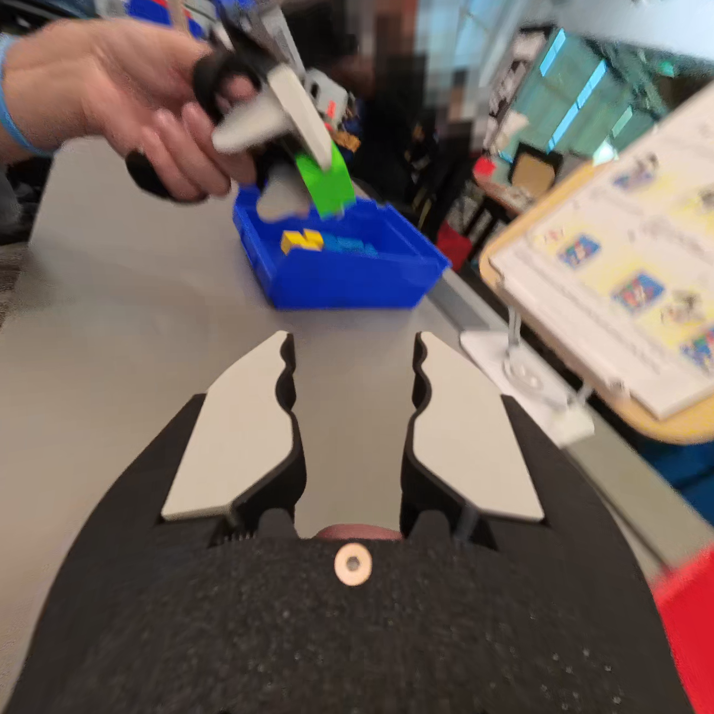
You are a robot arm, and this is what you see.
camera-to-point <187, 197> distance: 22.4 centimetres
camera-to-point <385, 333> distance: 47.0 centimetres
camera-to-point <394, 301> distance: 50.9 centimetres
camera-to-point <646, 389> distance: 32.2 centimetres
